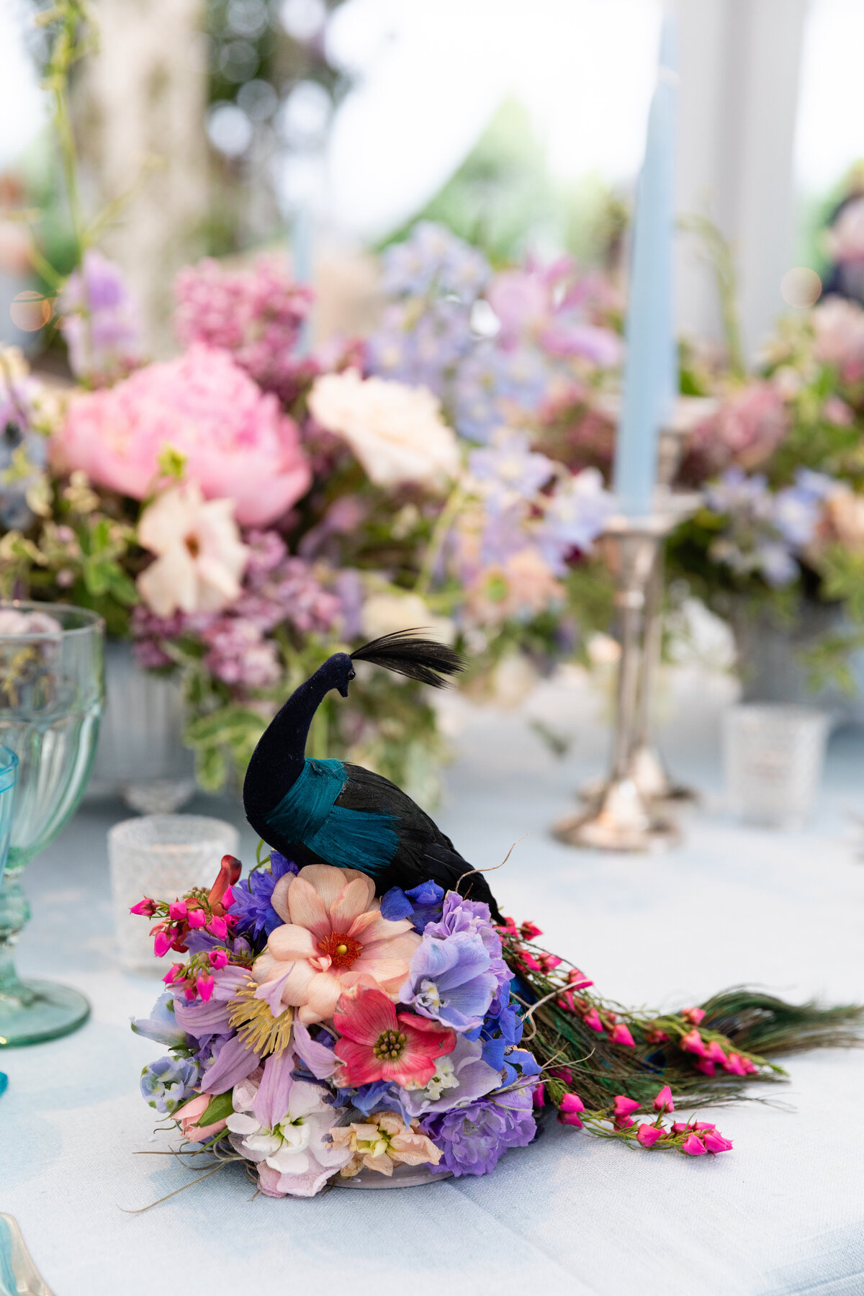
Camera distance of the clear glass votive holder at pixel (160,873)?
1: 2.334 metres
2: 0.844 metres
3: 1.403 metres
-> 2
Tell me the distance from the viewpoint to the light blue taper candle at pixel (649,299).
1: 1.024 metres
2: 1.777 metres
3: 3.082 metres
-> 1
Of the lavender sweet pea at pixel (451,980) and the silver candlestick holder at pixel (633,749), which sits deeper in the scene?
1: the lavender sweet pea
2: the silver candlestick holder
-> 2
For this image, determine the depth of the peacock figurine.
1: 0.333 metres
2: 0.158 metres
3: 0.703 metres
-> 3
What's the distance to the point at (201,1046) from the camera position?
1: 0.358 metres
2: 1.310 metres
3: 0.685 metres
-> 3
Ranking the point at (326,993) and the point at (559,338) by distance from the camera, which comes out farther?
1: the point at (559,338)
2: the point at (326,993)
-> 1
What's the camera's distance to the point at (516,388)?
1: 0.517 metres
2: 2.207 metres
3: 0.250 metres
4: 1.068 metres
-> 4
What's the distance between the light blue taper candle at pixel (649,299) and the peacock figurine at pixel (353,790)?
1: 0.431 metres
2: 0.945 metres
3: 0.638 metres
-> 1
